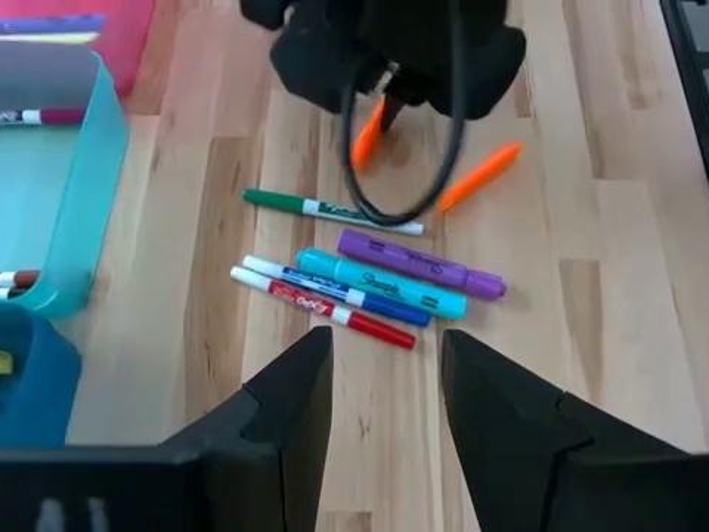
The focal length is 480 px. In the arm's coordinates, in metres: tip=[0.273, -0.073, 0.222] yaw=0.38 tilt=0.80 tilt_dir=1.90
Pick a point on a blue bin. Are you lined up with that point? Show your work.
Blue bin: at (34, 392)
Spot straight below the gripper: (354, 448)
Error right in the picture: about -0.178 m
Error up in the picture: about 0.023 m
Picture right, in the arm's axes = (cos(yaw), sin(yaw)) = (cos(0.38), sin(0.38)) = (0.929, 0.371)
Picture up, in the arm's axes = (-sin(yaw), cos(yaw)) = (-0.371, 0.929)
Move = error right * picture right + error up * picture up = -0.178 * (0.929, 0.371) + 0.023 * (-0.371, 0.929) = (-0.174, -0.045) m
Goal = tip + move = (0.273, -0.073) + (-0.174, -0.045) = (0.099, -0.118) m
Distance to move = sqrt((-0.174)^2 + (-0.045)^2) = 0.180 m
Lined up (within 0.02 m)? 0.180 >= 0.02, so no
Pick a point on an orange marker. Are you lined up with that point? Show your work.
Orange marker: at (501, 160)
Spot straight below the gripper: (354, 448)
Error right in the picture: about 0.115 m
Error up in the picture: about 0.208 m
Picture right, in the arm's axes = (cos(yaw), sin(yaw)) = (cos(0.38), sin(0.38)) = (0.929, 0.371)
Picture up, in the arm's axes = (-sin(yaw), cos(yaw)) = (-0.371, 0.929)
Move = error right * picture right + error up * picture up = 0.115 * (0.929, 0.371) + 0.208 * (-0.371, 0.929) = (0.030, 0.236) m
Goal = tip + move = (0.273, -0.073) + (0.030, 0.236) = (0.303, 0.163) m
Distance to move = sqrt(0.030^2 + 0.236^2) = 0.238 m
Lined up (within 0.02 m)? 0.238 >= 0.02, so no
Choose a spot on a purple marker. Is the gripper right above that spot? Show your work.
Purple marker: at (426, 266)
Spot straight below the gripper: (354, 448)
Error right in the picture: about 0.050 m
Error up in the picture: about 0.117 m
Picture right, in the arm's axes = (cos(yaw), sin(yaw)) = (cos(0.38), sin(0.38)) = (0.929, 0.371)
Picture up, in the arm's axes = (-sin(yaw), cos(yaw)) = (-0.371, 0.929)
Move = error right * picture right + error up * picture up = 0.050 * (0.929, 0.371) + 0.117 * (-0.371, 0.929) = (0.003, 0.127) m
Goal = tip + move = (0.273, -0.073) + (0.003, 0.127) = (0.276, 0.054) m
Distance to move = sqrt(0.003^2 + 0.127^2) = 0.127 m
Lined up (within 0.02 m)? 0.127 >= 0.02, so no
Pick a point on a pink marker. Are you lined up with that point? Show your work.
Pink marker: at (28, 117)
Spot straight below the gripper: (354, 448)
Error right in the picture: about -0.256 m
Error up in the picture: about 0.241 m
Picture right, in the arm's axes = (cos(yaw), sin(yaw)) = (cos(0.38), sin(0.38)) = (0.929, 0.371)
Picture up, in the arm's axes = (-sin(yaw), cos(yaw)) = (-0.371, 0.929)
Move = error right * picture right + error up * picture up = -0.256 * (0.929, 0.371) + 0.241 * (-0.371, 0.929) = (-0.327, 0.129) m
Goal = tip + move = (0.273, -0.073) + (-0.327, 0.129) = (-0.054, 0.056) m
Distance to move = sqrt((-0.327)^2 + 0.129^2) = 0.352 m
Lined up (within 0.02 m)? 0.352 >= 0.02, so no
